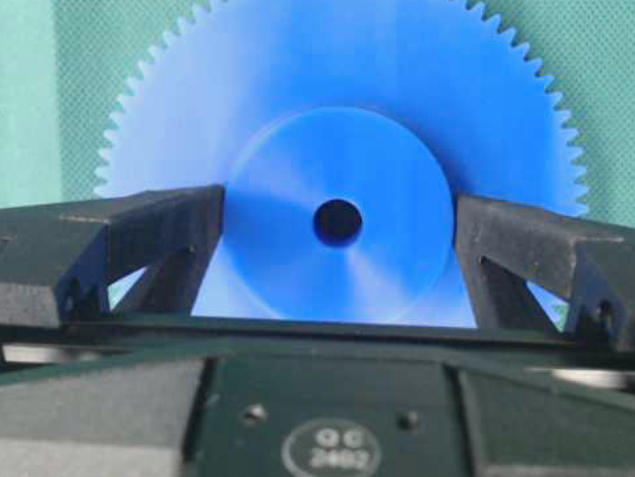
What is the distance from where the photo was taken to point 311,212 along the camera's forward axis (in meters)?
0.198

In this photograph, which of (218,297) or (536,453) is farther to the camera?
(218,297)

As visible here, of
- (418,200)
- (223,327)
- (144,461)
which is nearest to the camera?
(144,461)

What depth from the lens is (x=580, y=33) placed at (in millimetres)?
205

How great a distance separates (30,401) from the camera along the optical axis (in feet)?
0.303

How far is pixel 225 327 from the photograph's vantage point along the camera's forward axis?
5.12 inches

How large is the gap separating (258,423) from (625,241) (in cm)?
7.6

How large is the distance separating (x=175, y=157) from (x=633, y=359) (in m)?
0.119

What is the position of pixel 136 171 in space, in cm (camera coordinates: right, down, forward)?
(-4.3, -1.6, 20.6)

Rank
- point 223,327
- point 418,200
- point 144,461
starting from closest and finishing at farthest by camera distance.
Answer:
point 144,461
point 223,327
point 418,200

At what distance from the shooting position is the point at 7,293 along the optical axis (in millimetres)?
116

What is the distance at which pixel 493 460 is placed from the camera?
0.086m

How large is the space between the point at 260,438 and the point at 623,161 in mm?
156

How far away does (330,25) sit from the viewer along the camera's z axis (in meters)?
0.195

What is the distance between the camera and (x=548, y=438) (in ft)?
0.295

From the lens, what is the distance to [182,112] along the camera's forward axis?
20.2 centimetres

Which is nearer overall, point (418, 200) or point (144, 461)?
point (144, 461)

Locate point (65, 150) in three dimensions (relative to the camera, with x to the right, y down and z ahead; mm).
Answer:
(-65, -23, 224)

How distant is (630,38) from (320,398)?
0.149 m

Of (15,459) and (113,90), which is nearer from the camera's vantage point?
(15,459)

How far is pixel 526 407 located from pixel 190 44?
0.132 meters

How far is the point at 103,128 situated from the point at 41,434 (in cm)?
14.5

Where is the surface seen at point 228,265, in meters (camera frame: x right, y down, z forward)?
(-0.021, 0.006, 0.202)
